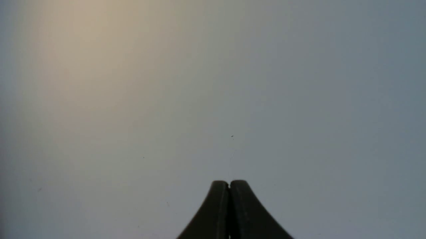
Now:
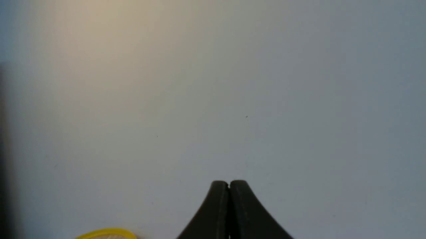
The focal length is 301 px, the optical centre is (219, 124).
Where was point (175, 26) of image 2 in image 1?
[160, 49]
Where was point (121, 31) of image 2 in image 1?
[107, 55]
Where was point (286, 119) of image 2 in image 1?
[269, 138]
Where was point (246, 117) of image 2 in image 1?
[231, 136]
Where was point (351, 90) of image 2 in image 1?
[329, 110]
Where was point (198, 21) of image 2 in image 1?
[183, 45]
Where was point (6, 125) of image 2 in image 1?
out of view
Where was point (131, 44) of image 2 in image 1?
[117, 67]
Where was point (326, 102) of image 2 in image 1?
[307, 122]
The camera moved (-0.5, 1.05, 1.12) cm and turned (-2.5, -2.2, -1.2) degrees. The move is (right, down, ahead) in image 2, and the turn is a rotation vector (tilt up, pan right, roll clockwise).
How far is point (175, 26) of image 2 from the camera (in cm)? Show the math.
Match in image 1: (160, 49)
Lens distortion: small
With the camera's turn undone = (160, 49) rotated by (2.5, 2.2, 1.2) degrees = (173, 34)
Parallax in y = 34 - 26 = 8 px, too small to triangulate
Depth by eye ~ 48.1 cm
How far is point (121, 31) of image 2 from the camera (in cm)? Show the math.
Match in image 1: (107, 55)
Lens distortion: small
With the camera's turn undone = (107, 55) rotated by (2.5, 2.2, 1.2) degrees = (120, 40)
Parallax in y = 40 - 31 = 9 px, too small to triangulate
Depth by eye ~ 51.3 cm
